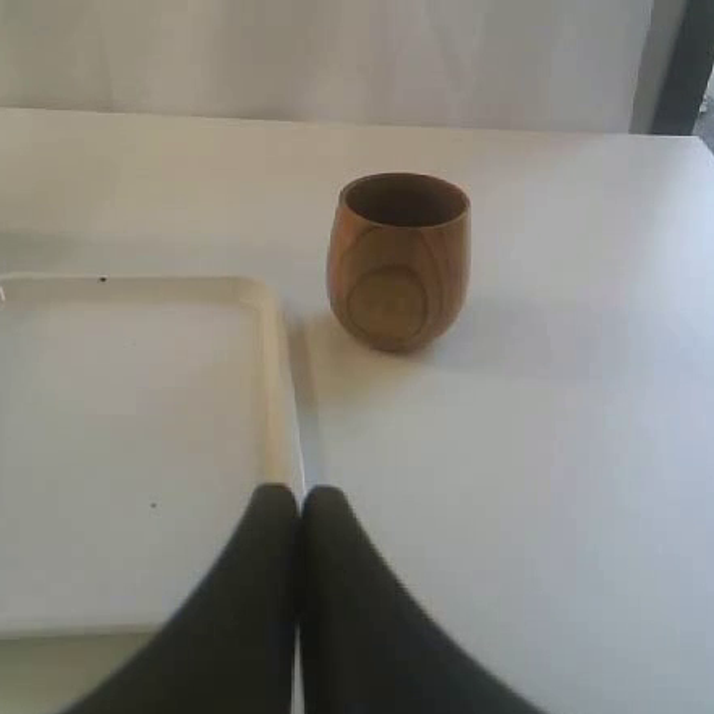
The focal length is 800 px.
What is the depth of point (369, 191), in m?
0.45
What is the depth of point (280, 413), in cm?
39.1
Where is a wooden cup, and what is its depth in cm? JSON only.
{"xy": [403, 261], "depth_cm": 41.2}
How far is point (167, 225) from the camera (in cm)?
58.1
